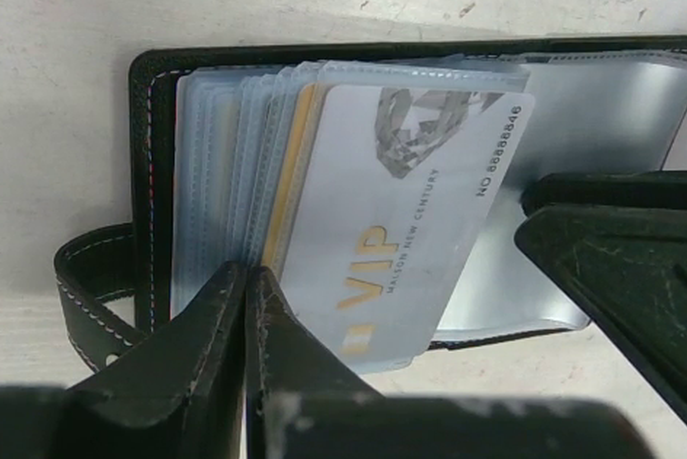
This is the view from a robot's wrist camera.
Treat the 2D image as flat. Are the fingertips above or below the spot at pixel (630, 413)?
above
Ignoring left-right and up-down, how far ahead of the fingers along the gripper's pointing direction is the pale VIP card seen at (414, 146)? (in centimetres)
2.2
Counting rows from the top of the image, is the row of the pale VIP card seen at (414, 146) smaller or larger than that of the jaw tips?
smaller
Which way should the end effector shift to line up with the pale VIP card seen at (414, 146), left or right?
right
